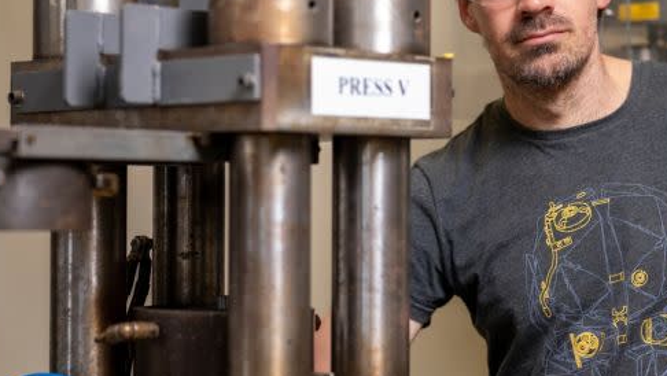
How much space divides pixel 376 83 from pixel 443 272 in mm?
766

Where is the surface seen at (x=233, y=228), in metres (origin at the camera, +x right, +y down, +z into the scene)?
(-0.08, 0.03, 1.21)

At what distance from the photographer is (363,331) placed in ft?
4.12

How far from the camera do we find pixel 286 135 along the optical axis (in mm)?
1196

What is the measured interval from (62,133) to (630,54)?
5.89 feet

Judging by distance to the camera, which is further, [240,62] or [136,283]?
[136,283]

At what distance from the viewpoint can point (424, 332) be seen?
300 cm

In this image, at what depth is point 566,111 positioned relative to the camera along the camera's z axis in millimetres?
1916

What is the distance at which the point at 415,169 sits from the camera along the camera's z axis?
79.2 inches

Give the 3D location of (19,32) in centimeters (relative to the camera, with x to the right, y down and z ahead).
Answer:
(-56, -28, 281)

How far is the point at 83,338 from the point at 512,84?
76 centimetres

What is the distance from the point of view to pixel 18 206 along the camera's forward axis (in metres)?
1.14

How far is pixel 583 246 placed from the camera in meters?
1.84

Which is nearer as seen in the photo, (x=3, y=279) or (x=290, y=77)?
(x=290, y=77)

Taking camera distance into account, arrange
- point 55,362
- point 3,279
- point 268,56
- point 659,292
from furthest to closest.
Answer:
1. point 3,279
2. point 659,292
3. point 55,362
4. point 268,56

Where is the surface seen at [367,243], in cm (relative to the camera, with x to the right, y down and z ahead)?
(3, 5, 126)

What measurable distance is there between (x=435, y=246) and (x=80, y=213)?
83 centimetres

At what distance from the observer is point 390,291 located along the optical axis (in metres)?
1.27

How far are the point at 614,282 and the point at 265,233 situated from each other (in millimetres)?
733

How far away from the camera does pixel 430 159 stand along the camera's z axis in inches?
79.1

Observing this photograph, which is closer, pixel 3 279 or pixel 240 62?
pixel 240 62

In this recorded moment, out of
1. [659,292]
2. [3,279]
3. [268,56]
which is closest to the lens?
[268,56]

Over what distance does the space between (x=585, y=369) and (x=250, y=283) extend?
0.73 m
